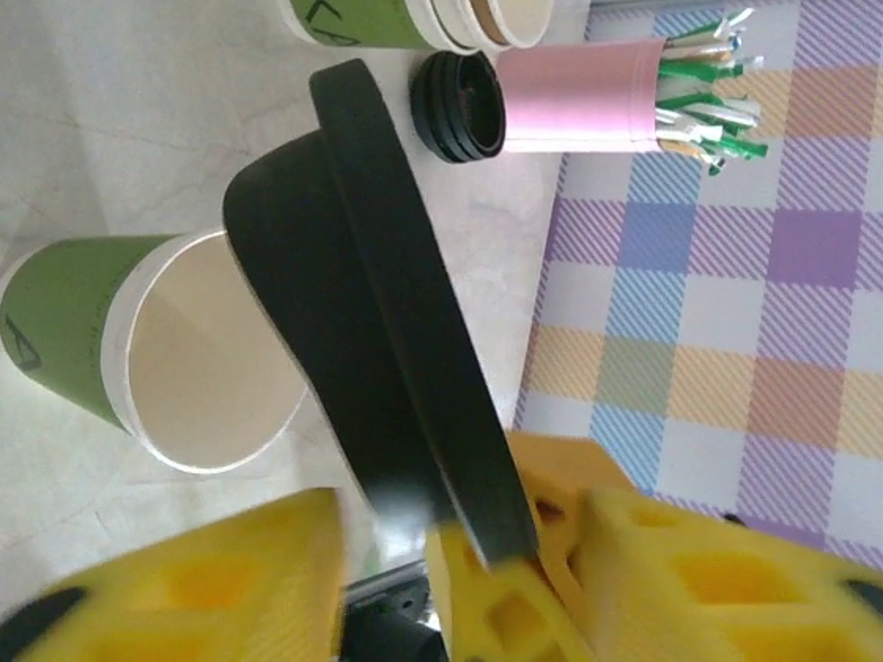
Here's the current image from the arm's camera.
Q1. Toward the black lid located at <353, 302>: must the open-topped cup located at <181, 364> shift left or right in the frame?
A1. right

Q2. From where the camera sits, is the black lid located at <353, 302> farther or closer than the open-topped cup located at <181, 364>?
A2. closer

